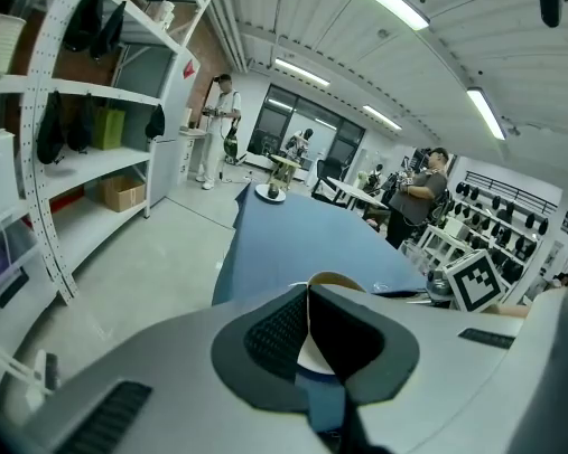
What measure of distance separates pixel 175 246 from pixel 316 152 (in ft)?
15.05

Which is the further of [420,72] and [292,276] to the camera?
[420,72]

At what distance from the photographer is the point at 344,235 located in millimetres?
564

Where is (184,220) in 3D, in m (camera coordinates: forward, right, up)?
(1.582, -0.987, 0.039)

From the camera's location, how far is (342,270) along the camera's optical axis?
0.38 m

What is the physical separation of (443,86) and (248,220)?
332.1 centimetres

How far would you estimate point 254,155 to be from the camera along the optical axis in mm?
4609

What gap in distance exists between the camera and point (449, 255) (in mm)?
1666

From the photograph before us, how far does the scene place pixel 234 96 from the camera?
1.96m

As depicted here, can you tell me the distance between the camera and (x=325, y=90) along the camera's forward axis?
11.958 feet

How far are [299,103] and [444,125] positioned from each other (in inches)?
152.95

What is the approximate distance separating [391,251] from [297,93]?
5.15 metres

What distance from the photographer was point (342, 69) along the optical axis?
2.25 metres

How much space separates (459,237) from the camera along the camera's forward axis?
1.80 metres

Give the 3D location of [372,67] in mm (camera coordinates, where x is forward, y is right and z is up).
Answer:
(1863, 1461, 2695)

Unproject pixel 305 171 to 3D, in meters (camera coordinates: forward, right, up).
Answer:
(4.692, 0.605, 1.609)

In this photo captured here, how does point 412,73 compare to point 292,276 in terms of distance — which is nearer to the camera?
point 292,276

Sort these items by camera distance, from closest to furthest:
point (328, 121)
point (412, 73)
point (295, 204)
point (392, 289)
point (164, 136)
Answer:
point (392, 289), point (295, 204), point (164, 136), point (412, 73), point (328, 121)

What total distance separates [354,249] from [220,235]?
1399 millimetres

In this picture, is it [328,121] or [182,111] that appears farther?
[328,121]

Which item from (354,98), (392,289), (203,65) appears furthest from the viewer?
(354,98)

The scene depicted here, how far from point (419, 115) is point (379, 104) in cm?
98.9

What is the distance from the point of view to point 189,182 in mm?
2336
